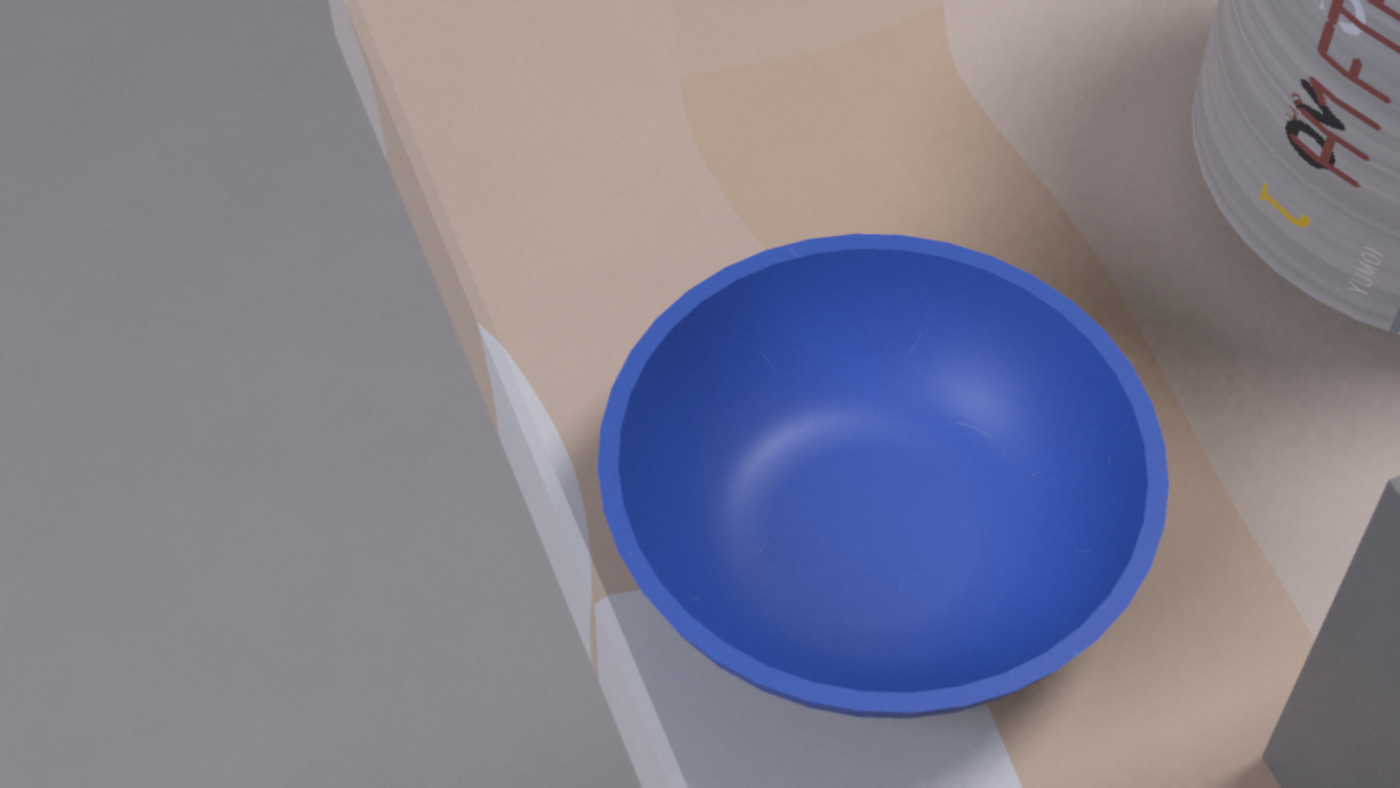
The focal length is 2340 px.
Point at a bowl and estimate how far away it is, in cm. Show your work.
Location: (882, 475)
Opposite edges: (598, 457), (1167, 495)
Size in the image = sqrt((1167 - 598)^2 + (495 - 457)^2) = 570 px
Physical size ≈ 8.2 cm
Depth = focal length * physical size / size in the image = 2340 * 8.2 / 570 = 33.7 cm
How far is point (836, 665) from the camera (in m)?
0.343
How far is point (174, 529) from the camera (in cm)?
122.5
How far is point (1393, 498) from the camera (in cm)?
28.0
